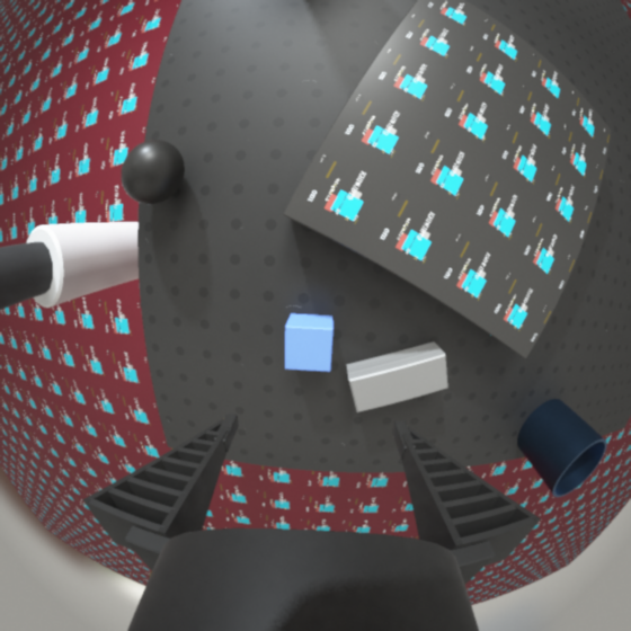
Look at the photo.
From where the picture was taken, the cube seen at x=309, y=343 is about 19.0 centimeters away.
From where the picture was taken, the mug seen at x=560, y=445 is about 18.1 centimeters away.
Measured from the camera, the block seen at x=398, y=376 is 20.0 centimeters away.
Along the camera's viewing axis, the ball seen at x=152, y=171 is 14.9 centimeters out.
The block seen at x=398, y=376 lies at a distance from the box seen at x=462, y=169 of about 15.4 centimeters.
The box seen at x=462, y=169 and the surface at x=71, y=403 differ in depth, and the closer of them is the box seen at x=462, y=169.
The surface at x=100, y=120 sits 72.6 centimeters from the camera.
